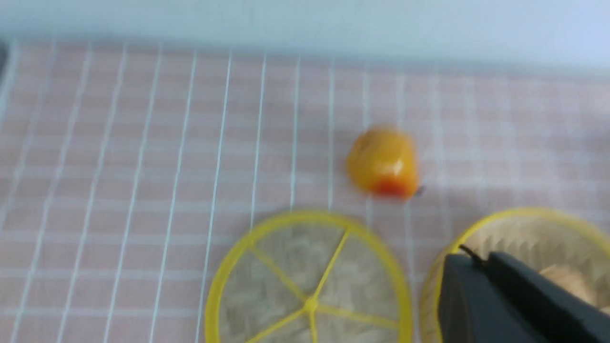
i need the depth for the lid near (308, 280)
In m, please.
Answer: 0.467 metres
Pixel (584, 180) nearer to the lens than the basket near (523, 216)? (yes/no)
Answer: no
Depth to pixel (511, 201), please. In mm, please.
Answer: 548 millimetres
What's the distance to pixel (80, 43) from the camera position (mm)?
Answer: 642 millimetres
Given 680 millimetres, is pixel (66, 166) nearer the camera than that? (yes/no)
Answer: yes
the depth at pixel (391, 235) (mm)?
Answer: 525 millimetres
